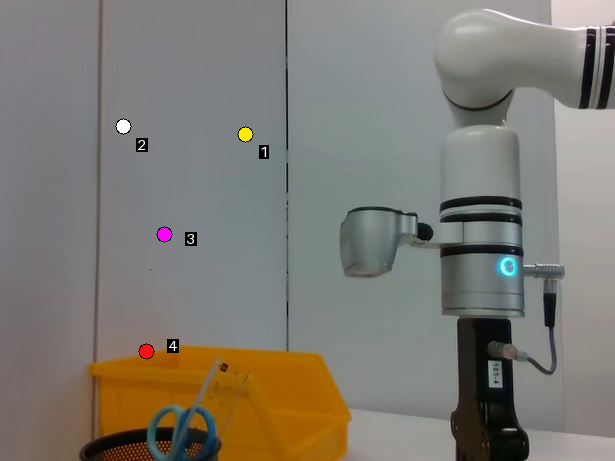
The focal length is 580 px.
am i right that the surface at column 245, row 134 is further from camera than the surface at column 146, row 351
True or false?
true
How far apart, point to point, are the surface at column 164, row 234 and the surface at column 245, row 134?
about 23.0 cm
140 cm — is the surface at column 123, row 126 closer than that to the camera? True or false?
true
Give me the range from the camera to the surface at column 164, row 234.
about 67.3 cm
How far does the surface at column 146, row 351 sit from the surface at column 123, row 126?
about 24.3 cm
